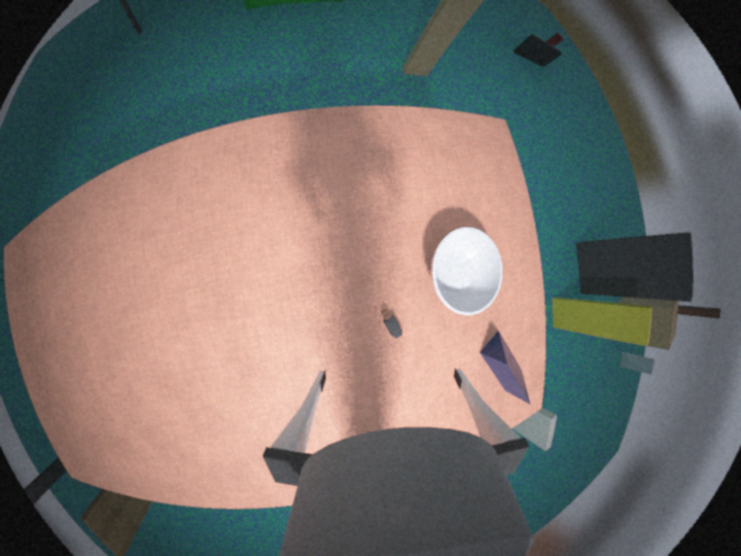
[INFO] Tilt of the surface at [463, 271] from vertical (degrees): 90°
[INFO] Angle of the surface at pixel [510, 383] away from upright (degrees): 1°
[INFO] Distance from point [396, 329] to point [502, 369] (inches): 6.7 inches
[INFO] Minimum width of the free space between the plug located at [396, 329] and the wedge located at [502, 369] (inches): 5.4 inches
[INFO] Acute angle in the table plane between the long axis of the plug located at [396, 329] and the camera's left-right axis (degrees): 59°
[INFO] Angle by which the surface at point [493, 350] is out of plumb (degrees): 0°
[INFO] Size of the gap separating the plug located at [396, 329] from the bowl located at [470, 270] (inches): 2.3 inches
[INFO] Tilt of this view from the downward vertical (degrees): 13°
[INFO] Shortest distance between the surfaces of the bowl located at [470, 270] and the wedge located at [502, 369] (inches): 2.9 inches
